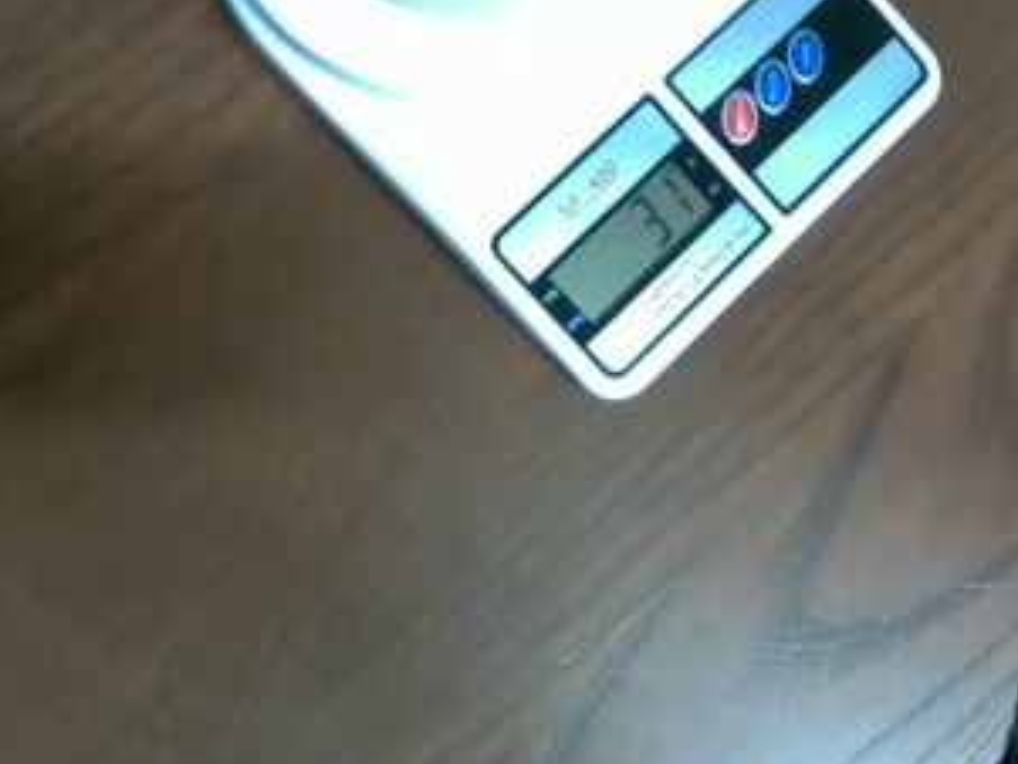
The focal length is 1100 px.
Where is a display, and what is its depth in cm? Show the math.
Location: (661, 214)
Edge pixels: (568, 299), (695, 182)
Span in pixels = sqrt((695 - 568)^2 + (299 - 182)^2) = 173 px
Real span: about 5.3 cm
Distance = focal length * real span / span in pixels = 1100 * 5.3 / 173 = 33.7 cm
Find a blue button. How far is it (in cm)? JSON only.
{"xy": [803, 52], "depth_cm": 33.6}
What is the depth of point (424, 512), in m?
0.331
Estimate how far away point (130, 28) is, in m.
0.346
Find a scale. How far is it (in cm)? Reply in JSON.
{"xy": [617, 133], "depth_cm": 32.6}
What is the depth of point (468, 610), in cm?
32.7
